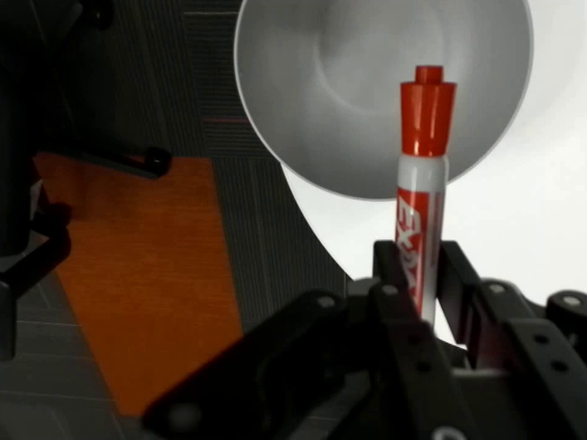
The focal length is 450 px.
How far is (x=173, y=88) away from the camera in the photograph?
1.125 meters

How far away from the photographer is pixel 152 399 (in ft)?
6.006

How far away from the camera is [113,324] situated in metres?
1.618

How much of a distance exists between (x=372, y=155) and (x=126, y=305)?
141.6 centimetres

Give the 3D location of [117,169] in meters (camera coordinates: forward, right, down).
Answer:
(1.172, -0.439, -0.127)

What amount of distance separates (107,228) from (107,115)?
363 mm

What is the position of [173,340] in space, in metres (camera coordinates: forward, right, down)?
(1.621, -0.419, 0.423)

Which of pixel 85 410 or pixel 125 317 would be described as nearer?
pixel 125 317

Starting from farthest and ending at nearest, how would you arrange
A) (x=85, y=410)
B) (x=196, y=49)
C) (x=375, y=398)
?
(x=85, y=410), (x=196, y=49), (x=375, y=398)

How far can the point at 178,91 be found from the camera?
112.6 centimetres

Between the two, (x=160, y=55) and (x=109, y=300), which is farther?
(x=109, y=300)

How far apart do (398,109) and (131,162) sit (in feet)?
3.217

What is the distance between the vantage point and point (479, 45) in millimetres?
290

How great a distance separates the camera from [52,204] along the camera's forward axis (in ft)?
4.445

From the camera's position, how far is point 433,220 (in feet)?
0.492

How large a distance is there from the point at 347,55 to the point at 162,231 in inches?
44.64

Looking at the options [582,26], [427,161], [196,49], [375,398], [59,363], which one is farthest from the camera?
[59,363]

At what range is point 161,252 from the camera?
4.621ft

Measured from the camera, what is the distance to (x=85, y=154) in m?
1.139

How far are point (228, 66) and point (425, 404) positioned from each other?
42.56 inches

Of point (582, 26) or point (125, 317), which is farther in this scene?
point (125, 317)

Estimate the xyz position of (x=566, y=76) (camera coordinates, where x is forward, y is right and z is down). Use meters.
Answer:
(0.300, 0.192, -0.101)

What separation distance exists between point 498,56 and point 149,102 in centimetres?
102.6
